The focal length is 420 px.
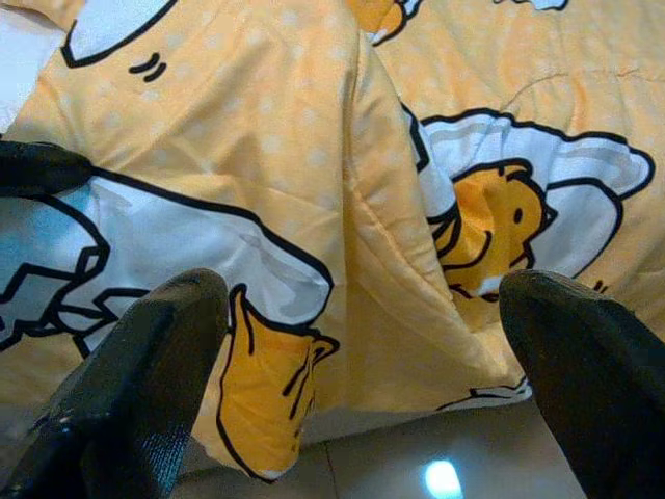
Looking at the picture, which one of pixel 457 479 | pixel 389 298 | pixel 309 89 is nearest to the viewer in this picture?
pixel 309 89

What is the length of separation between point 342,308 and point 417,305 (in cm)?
5.6

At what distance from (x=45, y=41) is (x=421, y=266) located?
322mm

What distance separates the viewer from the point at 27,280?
25.8 cm

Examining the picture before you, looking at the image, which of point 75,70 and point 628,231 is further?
point 628,231

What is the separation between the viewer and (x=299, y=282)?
0.850 ft

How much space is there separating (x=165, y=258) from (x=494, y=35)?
0.34 metres

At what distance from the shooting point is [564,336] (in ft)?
0.26

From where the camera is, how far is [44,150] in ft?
0.78

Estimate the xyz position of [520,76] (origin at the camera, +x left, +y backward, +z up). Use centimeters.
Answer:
(-15.5, -34.7, 14.1)

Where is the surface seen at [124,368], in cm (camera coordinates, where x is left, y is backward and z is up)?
(3.1, -6.2, -1.8)

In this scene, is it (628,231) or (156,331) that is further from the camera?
(628,231)

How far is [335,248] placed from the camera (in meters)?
0.26

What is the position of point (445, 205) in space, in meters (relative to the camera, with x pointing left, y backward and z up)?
(-0.077, -0.287, 0.029)

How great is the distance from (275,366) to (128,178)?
150mm

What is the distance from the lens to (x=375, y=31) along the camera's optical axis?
349 millimetres

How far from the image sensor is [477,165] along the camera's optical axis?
310 millimetres

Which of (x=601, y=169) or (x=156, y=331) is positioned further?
(x=601, y=169)

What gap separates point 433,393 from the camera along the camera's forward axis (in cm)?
42.4

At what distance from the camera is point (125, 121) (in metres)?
0.26

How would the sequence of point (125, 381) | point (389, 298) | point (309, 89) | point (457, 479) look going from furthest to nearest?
1. point (457, 479)
2. point (389, 298)
3. point (309, 89)
4. point (125, 381)

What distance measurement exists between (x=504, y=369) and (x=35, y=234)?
363 mm

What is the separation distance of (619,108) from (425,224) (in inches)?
8.39
